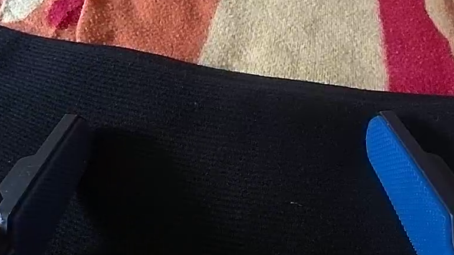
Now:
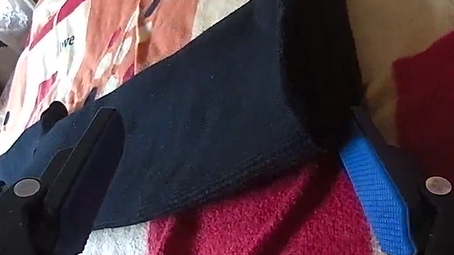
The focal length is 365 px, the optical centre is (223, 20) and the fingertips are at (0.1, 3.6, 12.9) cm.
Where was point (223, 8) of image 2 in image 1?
[280, 36]
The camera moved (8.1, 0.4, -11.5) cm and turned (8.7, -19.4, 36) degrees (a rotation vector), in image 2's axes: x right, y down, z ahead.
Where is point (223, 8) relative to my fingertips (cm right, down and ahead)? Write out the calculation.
Same point in image 1: (280, 36)
Lens distortion: small
With the camera's turn undone = (280, 36) rotated by (-8.7, 19.4, -36) degrees = (429, 11)
Shift in x = 429 - 223 = 206 px
Pixels from centre = 429 - 223 = 206 px
Depth = (focal length * move right - pixels from centre * move ahead) / shift = (365 * 8.1 - 206 * (-11.5)) / 206 = (2956.5 - (-2369)) / 206 = 5325.5 / 206 = 25.9 cm
Right of the camera = (x - centre x) * depth / focal length = (223 - 223) * 25.9 / 365 = 0.0 cm
Down from the camera = (y - centre y) * depth / focal length = (8 - 20) * 25.9 / 365 = -0.9 cm
Offset = (right, down, depth) - fingertips = (0.0, -0.9, 25.9) - (0.1, 3.6, 12.9) = (-0.1, -4.5, 13.0) cm
Is that point where the fingertips would close? no
